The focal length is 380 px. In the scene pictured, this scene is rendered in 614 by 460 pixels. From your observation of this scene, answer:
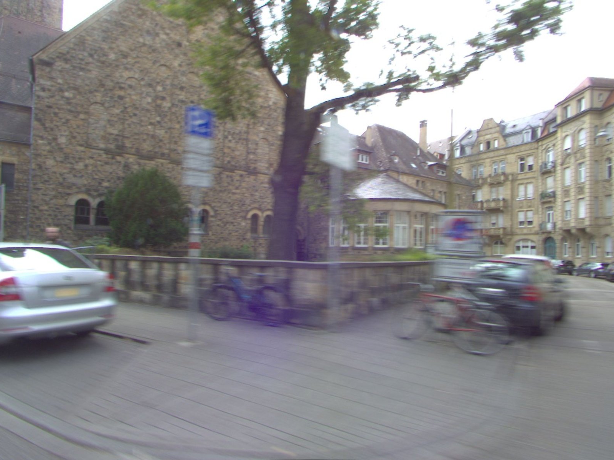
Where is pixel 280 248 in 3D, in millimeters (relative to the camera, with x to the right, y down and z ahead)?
(-878, 592, 12359)

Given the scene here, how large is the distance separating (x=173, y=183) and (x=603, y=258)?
1653 inches

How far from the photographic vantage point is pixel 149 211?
20.3 m

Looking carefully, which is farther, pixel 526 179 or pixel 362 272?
pixel 526 179

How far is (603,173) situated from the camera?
1526 inches

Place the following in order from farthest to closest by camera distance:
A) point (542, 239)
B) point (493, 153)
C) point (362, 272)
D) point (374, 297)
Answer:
point (493, 153)
point (542, 239)
point (374, 297)
point (362, 272)

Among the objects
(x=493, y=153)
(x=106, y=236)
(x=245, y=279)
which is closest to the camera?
(x=245, y=279)

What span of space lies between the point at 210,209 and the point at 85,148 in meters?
7.71

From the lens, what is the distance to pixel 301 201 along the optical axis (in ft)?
44.8

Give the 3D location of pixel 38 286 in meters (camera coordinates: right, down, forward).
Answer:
(-3.38, 0.68, 4.79)

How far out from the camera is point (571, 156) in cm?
4164

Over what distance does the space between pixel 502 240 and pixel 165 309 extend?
54310mm

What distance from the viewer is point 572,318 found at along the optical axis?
9.89 meters

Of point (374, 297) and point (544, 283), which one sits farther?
point (374, 297)

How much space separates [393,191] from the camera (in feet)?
91.9

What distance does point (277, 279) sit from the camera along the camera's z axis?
6.89m

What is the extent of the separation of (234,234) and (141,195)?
7276mm

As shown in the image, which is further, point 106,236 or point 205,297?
point 106,236

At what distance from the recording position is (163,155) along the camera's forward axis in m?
23.6

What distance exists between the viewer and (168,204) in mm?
20873

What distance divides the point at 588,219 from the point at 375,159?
75.6ft

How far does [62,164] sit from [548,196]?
50406 mm

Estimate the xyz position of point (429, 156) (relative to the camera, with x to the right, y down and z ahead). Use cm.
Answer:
(1450, -830, 4463)
